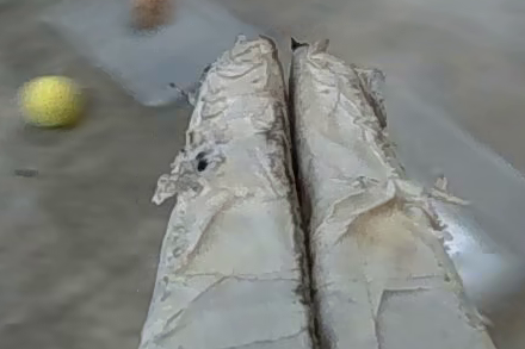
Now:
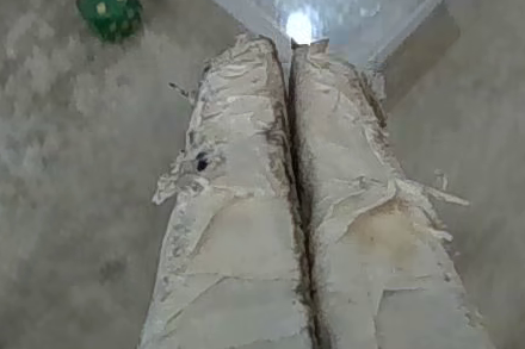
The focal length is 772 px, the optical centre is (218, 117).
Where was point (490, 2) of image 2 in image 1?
out of view
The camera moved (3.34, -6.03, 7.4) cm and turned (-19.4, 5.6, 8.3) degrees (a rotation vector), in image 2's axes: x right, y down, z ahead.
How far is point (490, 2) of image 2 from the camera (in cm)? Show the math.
In image 1: out of view, so can't triangulate
Depth ≈ 76.1 cm
